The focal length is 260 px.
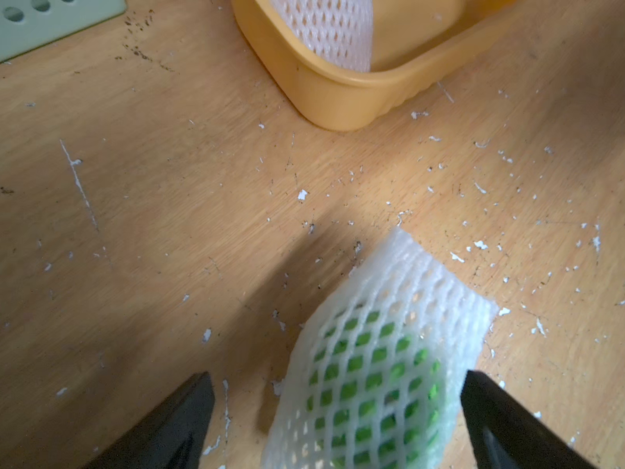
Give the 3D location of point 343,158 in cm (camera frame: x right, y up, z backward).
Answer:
(2.5, 5.3, -19.9)

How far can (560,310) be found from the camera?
19.4 centimetres

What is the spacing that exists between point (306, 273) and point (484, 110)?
0.695ft

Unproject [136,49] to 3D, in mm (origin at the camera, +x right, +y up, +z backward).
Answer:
(-122, 121, -196)

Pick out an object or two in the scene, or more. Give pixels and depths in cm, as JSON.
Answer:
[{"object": "desk", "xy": [150, 202], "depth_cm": 17.5}, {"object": "yellow tray", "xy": [334, 98], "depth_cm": 15.7}]

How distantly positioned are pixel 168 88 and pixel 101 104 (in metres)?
0.04

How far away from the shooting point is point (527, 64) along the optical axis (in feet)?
0.81

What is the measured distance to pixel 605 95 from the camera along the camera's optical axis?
0.26 m

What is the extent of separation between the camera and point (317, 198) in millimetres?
189

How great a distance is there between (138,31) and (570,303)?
0.38 m

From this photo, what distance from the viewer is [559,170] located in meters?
0.23

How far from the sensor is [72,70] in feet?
0.61

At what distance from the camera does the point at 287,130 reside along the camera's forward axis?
19.8 centimetres

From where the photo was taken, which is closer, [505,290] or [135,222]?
[135,222]

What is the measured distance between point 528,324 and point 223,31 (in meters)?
0.31

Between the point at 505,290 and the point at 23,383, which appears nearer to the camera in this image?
the point at 23,383

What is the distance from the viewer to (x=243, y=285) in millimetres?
171
